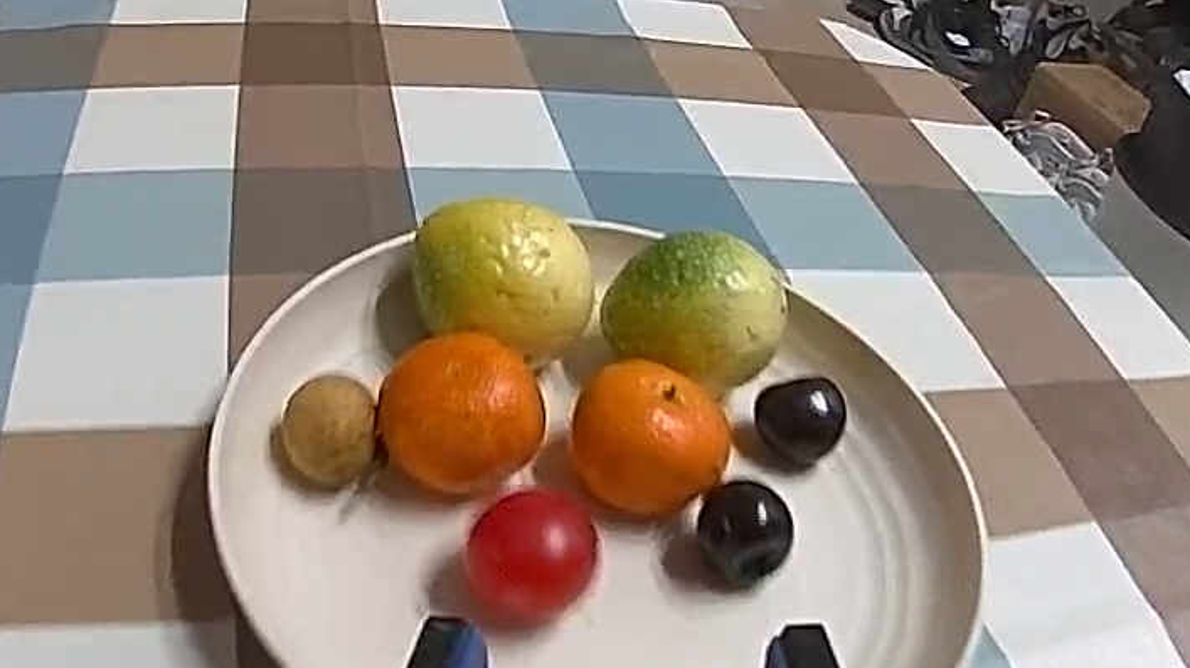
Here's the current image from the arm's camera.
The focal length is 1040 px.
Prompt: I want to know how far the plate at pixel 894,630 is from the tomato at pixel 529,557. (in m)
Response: About 0.099 m

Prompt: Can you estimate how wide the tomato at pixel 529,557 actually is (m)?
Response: About 0.033 m

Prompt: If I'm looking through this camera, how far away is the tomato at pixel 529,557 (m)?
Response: About 0.227 m

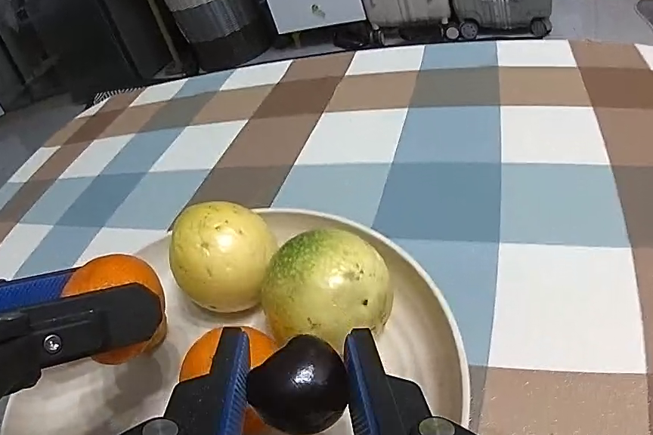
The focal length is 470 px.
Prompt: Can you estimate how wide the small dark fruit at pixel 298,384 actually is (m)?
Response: About 0.025 m

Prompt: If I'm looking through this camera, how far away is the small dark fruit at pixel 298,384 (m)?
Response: About 0.108 m

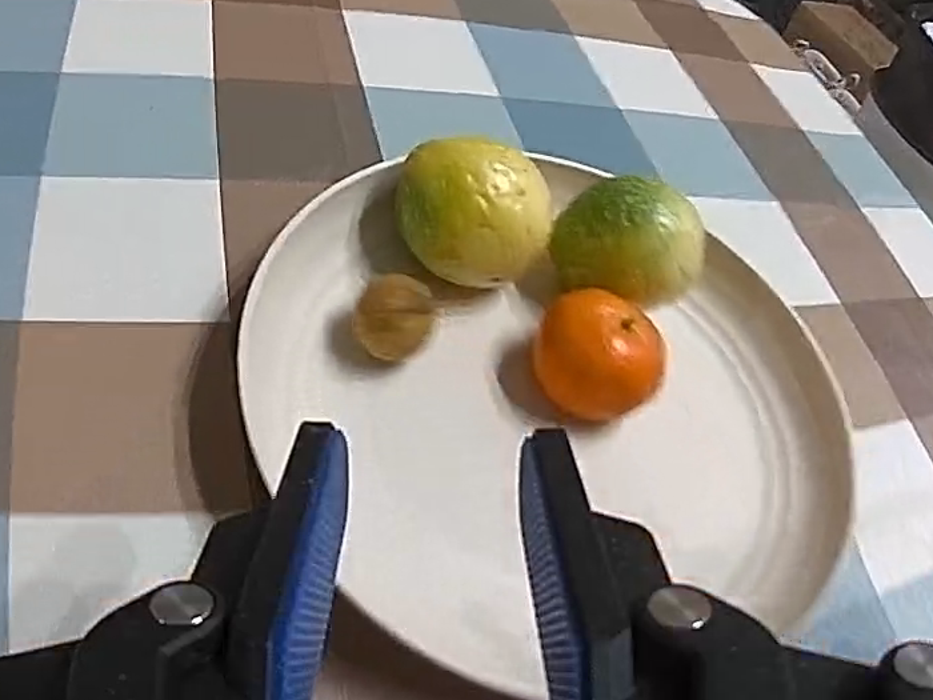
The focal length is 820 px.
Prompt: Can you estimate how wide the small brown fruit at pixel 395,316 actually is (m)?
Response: About 0.024 m

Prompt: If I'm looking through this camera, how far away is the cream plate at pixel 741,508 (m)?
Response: About 0.244 m

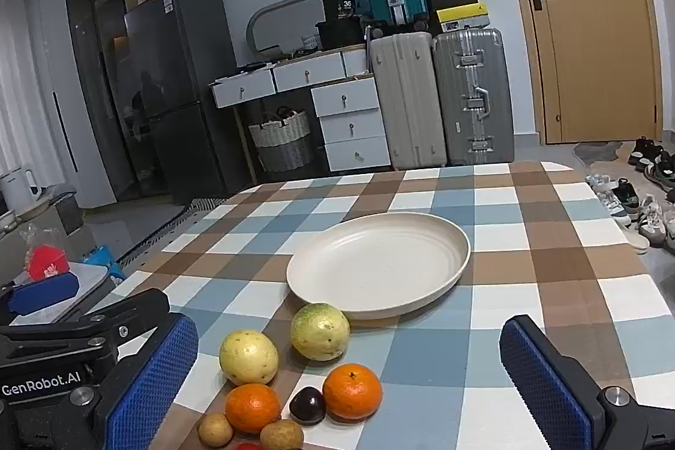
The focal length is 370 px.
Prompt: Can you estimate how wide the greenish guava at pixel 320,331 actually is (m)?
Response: About 0.049 m

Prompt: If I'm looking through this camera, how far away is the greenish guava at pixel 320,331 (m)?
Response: About 0.274 m

